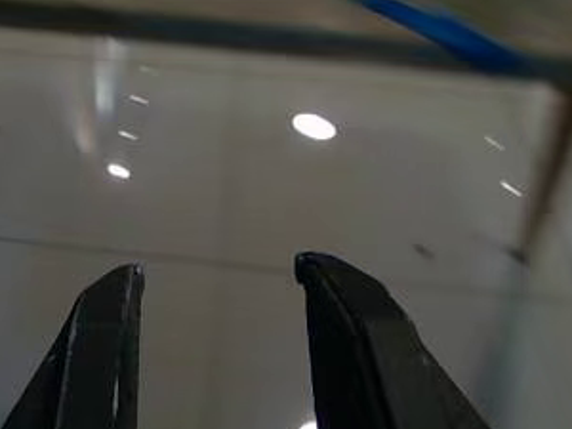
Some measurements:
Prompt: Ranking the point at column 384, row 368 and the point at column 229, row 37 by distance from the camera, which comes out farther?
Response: the point at column 229, row 37

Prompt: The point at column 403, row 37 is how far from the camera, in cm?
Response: about 33.6 centimetres

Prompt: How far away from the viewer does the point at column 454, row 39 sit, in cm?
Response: about 33.6 centimetres

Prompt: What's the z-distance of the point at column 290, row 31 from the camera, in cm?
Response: about 33.6 centimetres

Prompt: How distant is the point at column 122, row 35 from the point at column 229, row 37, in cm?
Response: about 4.8 centimetres

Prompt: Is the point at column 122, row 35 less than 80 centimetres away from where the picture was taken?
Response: yes

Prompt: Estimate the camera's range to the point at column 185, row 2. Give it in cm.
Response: about 34.2 centimetres

